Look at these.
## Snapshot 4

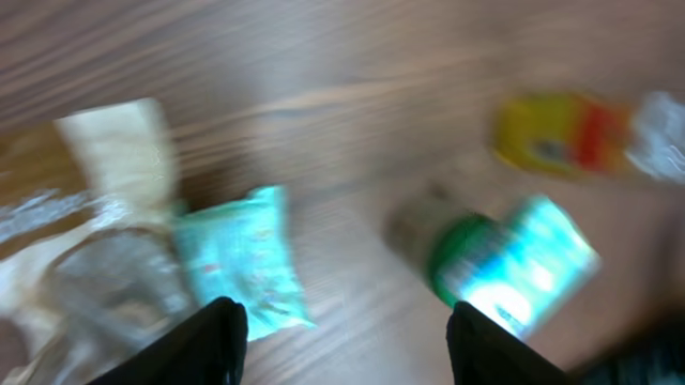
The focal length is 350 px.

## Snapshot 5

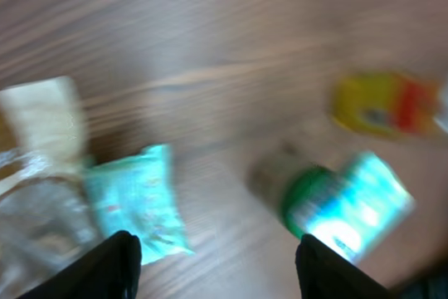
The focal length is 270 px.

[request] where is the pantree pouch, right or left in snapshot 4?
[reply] Left.
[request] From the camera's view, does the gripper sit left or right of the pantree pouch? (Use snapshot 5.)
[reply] Right.
